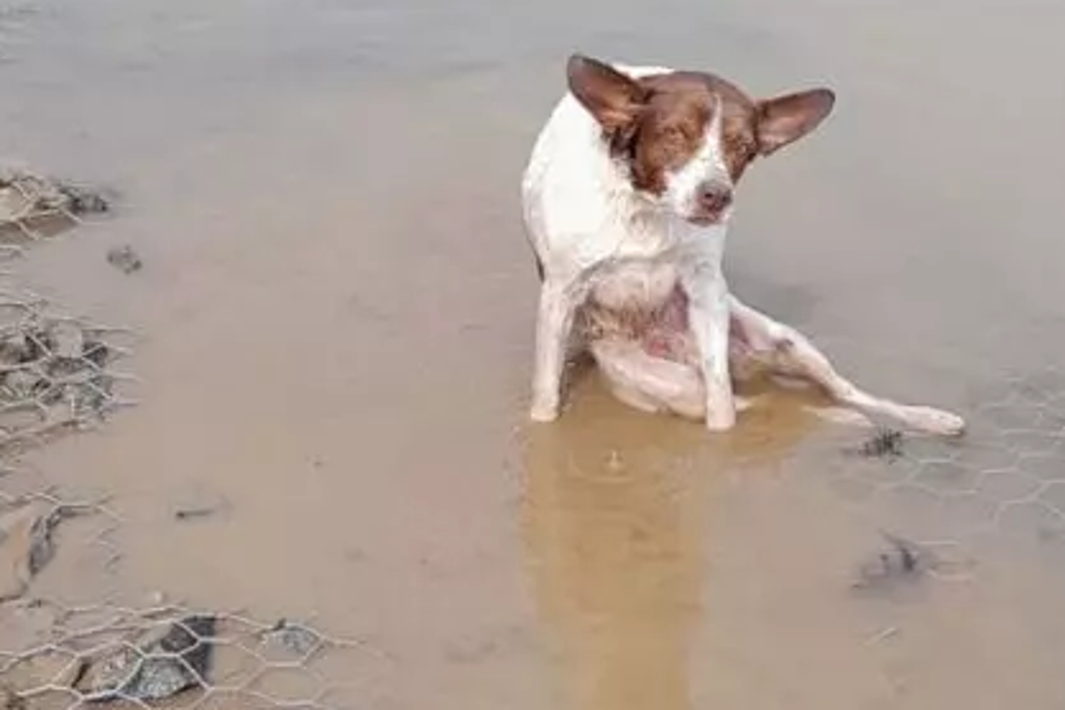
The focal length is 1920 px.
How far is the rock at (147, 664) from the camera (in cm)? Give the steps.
Opposite edges: (75, 687), (217, 628)
True span ≈ 32.9 cm
Span in pixels = √((217 - 75)² + (687 - 628)²) = 154 px
Depth = focal length × true span / span in pixels = 1920 × 32.9 / 154 = 410.2 cm
